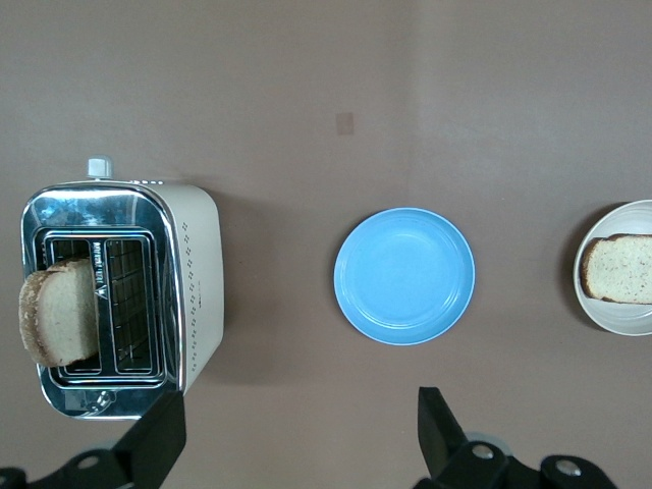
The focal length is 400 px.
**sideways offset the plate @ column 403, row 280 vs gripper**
11.7 cm to the right

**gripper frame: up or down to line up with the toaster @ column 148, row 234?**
Up

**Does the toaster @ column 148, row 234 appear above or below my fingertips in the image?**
Above

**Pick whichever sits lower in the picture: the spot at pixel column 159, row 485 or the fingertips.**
The spot at pixel column 159, row 485

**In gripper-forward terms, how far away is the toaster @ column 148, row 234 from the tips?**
22.1 cm

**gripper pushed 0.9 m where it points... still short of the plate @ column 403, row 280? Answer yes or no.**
No

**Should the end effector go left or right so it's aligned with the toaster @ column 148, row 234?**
Left

